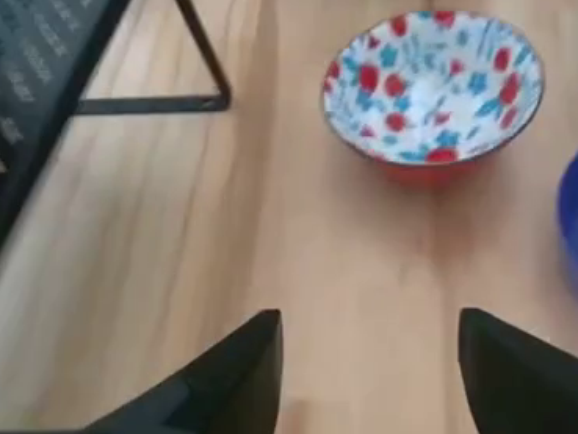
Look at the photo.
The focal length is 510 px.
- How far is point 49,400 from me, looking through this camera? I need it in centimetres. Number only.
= 30.1
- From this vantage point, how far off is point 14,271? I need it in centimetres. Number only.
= 35.9
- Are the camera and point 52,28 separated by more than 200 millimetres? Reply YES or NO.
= YES
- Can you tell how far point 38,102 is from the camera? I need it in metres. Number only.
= 0.222
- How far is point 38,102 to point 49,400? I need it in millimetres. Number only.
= 178
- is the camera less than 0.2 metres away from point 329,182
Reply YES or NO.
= NO
